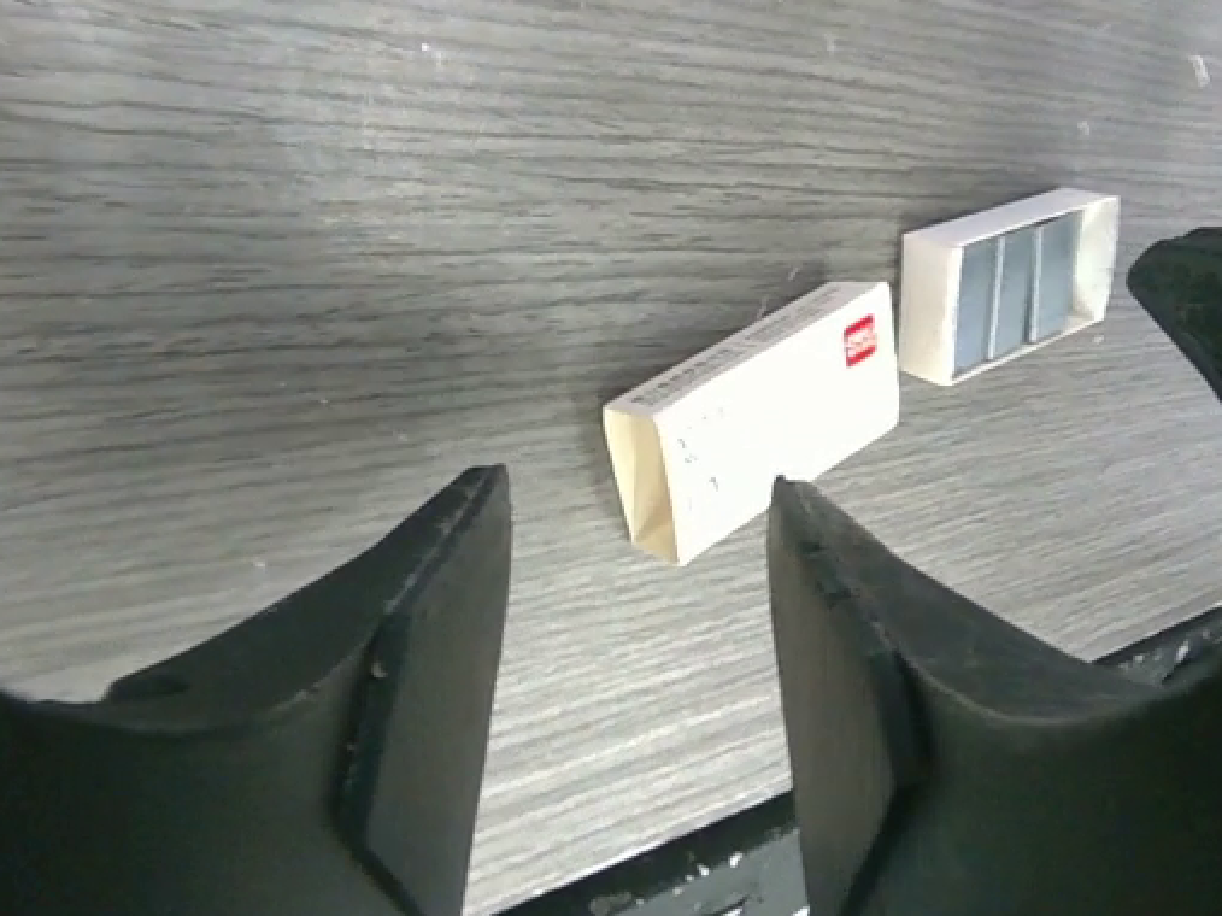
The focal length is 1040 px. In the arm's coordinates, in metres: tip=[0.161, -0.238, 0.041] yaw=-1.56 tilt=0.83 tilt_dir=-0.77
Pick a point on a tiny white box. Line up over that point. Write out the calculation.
Tiny white box: pixel (1003, 268)
Spot straight below the gripper: (533, 445)
Error right in the image ≈ 0.103 m
Error up in the image ≈ 0.018 m
Image right, in the arm's axes = (cos(yaw), sin(yaw)) = (cos(-1.56), sin(-1.56)) = (0.011, -1.000)
Image up, in the arm's axes = (-sin(yaw), cos(yaw)) = (1.000, 0.011)
Move = error right · image right + error up · image up = 0.103 · (0.011, -1.000) + 0.018 · (1.000, 0.011) = (0.019, -0.103) m
Goal = tip + move = (0.161, -0.238) + (0.019, -0.103) = (0.180, -0.341) m
Length of the move = √(0.019² + (-0.103)²) = 0.105 m
Lined up before moving (within 0.02 m)? 0.105 ≥ 0.02, so no
